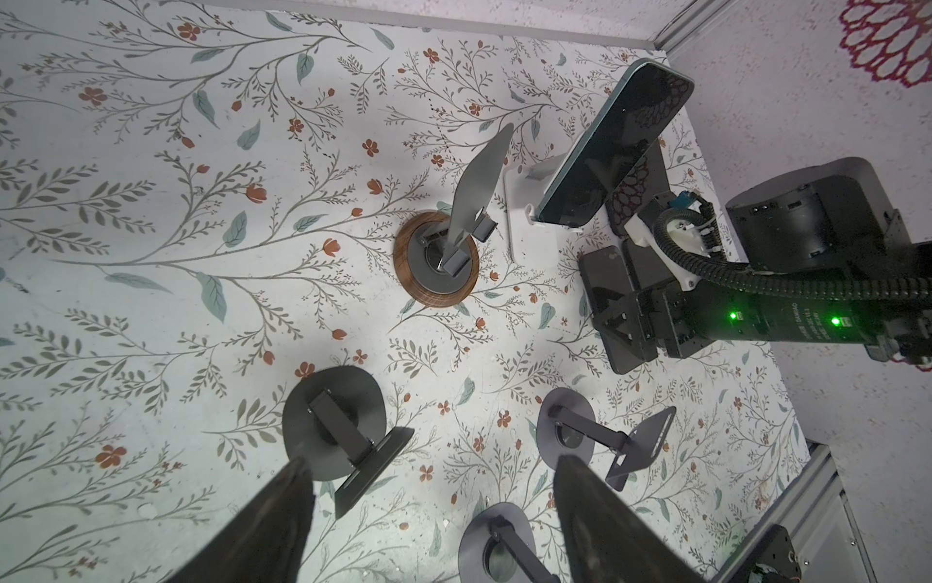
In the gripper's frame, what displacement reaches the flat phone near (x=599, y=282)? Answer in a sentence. The hand-frame displacement from the fingertips to the flat phone near (x=599, y=282) is 21.1 cm to the right, 9.2 cm down and 31.1 cm forward.
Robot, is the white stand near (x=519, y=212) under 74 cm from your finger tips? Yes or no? yes
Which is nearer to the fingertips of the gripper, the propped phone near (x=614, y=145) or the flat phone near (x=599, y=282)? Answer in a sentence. Go with the propped phone.
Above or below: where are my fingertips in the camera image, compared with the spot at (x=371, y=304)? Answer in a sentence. In the camera image, the fingertips are below the spot at (x=371, y=304).
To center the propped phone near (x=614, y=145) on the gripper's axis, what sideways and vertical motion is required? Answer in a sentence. The gripper should go 16.0 cm to the right and 6.4 cm up.
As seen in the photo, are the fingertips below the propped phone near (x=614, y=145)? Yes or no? Yes.
